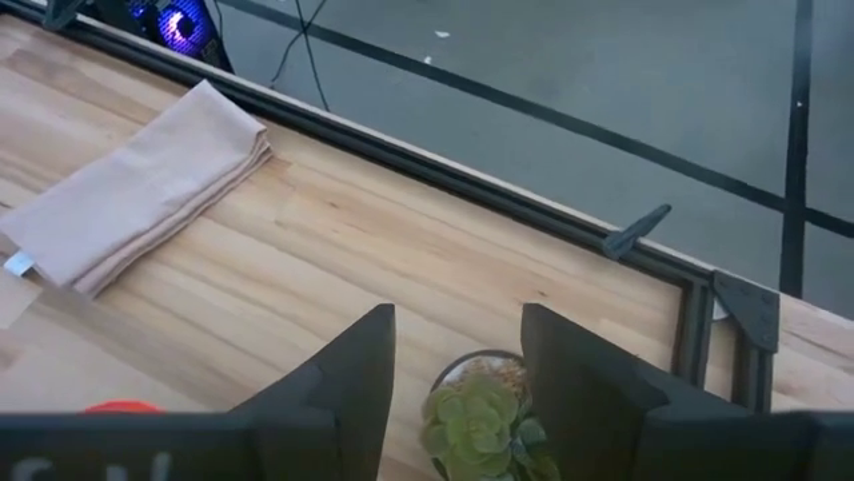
How far sideways must you move the gripper to be aligned with the beige cloth at (104, 215) (inches)? No need to be exact.
Answer:
12 in to the left.
What planar nudge makes the fingers point straight at the potted plant at (482, 432) (inches)? No need to be exact.
Answer:
1 in to the right / 6 in down.
From the fingertips, how far forward (along the gripper axis) is the potted plant at (482, 432) (inches)? No need to be exact.
Answer:
5 in.
